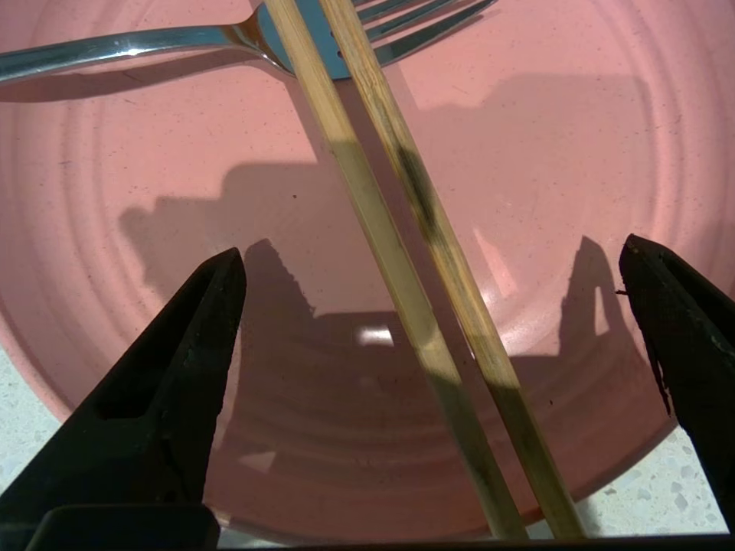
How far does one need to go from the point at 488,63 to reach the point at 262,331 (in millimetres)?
104

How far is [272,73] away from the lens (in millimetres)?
149

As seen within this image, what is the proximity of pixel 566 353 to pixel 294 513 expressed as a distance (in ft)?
0.276

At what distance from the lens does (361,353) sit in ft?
0.461

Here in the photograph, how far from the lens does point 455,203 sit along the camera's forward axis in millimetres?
144

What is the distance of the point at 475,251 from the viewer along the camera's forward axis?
14.2cm

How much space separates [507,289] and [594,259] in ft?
0.088

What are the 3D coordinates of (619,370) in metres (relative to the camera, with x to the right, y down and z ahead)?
(0.069, 0.026, 0.132)

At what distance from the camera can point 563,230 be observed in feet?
0.468

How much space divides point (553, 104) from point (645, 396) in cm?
8.7

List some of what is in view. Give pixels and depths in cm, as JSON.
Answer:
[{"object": "plate", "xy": [140, 192], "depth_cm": 14.4}]

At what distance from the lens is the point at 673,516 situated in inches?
5.39

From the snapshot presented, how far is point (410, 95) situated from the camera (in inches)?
5.81

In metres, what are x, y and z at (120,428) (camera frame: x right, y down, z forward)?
(-0.031, 0.019, 0.064)

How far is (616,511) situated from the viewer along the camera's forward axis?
0.140 meters
